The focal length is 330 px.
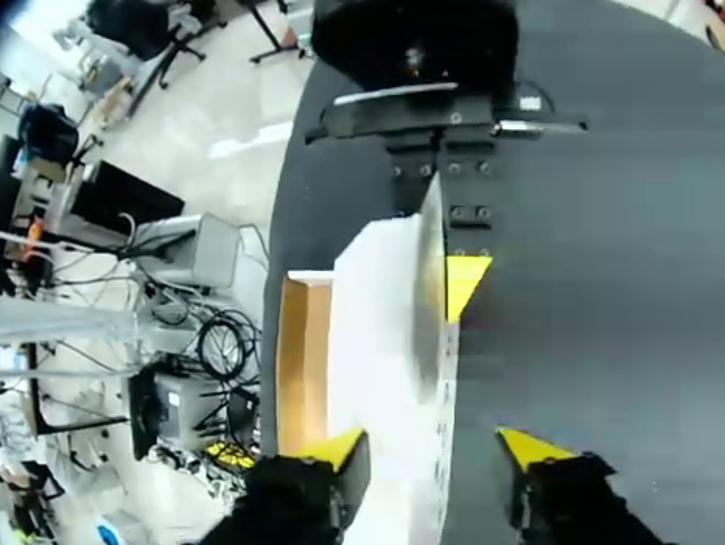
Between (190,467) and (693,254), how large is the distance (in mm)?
1757

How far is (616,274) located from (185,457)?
5.564 feet

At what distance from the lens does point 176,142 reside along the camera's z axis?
5.394 ft

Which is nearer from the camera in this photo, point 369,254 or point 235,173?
point 369,254

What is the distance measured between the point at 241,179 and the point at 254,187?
0.329 ft

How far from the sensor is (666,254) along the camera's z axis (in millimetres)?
213

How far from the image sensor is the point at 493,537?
0.21 m

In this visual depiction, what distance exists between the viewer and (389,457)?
10.5cm

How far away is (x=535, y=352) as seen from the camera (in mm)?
240

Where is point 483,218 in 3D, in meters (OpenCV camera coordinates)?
(0.053, -0.025, 0.138)

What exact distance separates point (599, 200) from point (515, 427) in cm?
22.8

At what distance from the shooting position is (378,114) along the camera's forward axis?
0.449 feet

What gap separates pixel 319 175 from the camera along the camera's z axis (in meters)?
0.33

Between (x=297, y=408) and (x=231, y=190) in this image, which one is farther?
(x=231, y=190)

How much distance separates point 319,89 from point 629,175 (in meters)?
0.37

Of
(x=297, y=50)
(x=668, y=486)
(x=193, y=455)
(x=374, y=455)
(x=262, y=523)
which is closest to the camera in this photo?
(x=262, y=523)

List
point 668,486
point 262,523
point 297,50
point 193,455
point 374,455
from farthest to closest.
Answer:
point 297,50
point 193,455
point 668,486
point 374,455
point 262,523

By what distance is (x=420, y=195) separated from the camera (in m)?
0.15

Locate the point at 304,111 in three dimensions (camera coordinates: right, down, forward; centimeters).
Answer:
(-7.8, -19.6, 36.1)

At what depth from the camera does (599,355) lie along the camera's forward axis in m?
0.22

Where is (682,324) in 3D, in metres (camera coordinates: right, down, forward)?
(0.301, 0.042, 0.195)

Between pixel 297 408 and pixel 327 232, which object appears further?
pixel 327 232

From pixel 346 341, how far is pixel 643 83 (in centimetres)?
45.9
